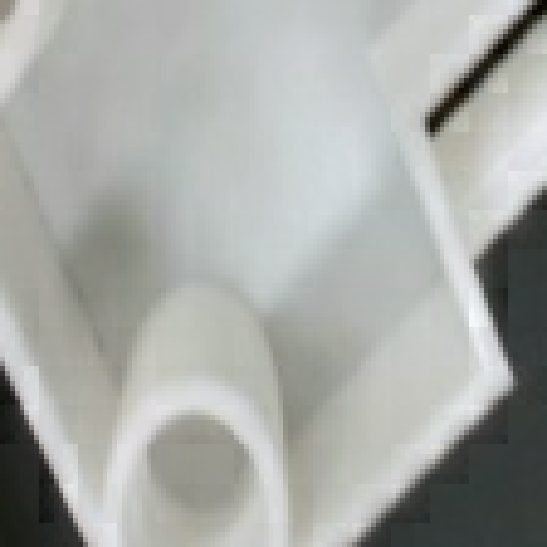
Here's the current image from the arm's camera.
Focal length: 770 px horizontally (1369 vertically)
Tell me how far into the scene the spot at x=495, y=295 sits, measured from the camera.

6.3 inches

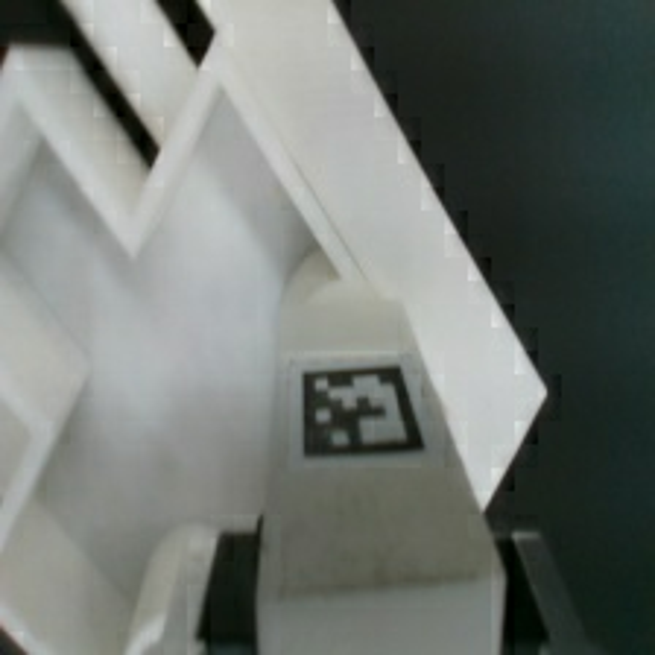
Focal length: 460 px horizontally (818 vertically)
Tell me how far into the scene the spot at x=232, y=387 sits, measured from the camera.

5.6 inches

